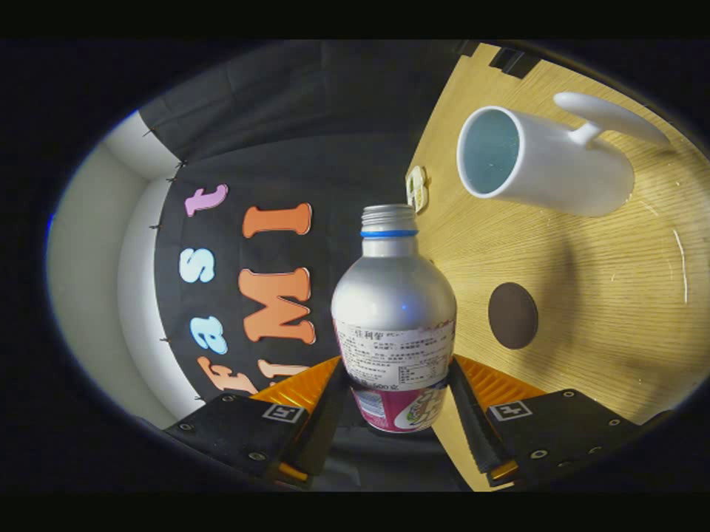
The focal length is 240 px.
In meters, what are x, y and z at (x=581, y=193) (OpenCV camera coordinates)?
(0.096, -0.039, 0.065)

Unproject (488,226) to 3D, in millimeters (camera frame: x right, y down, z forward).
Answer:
(135, -49, 218)

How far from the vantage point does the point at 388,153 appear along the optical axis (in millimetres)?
677

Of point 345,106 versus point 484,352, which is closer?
point 484,352

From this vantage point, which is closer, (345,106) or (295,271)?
(345,106)

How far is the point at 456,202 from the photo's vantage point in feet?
0.978

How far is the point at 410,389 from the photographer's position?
0.101 m

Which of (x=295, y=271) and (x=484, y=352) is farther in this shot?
(x=295, y=271)

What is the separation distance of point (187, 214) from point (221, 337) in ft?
1.798

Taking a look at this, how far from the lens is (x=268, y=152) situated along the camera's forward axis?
28.16 inches

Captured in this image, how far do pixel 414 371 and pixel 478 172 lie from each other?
0.380 feet

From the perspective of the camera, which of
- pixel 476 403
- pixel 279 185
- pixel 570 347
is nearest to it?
pixel 476 403

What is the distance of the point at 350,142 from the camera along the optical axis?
0.662 meters

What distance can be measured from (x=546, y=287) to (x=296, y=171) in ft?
2.579

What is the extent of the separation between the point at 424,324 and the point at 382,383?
0.135 ft

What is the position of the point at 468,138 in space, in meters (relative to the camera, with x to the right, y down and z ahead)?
(0.054, -0.076, 0.097)

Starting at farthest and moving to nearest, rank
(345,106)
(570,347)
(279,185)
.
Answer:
(279,185)
(345,106)
(570,347)

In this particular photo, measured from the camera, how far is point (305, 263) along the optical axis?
30.40 inches

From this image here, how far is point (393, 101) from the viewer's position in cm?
50.9

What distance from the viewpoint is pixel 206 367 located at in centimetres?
79.3

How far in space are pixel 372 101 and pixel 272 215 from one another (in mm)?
508

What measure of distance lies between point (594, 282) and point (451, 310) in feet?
0.313

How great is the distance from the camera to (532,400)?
0.060 m
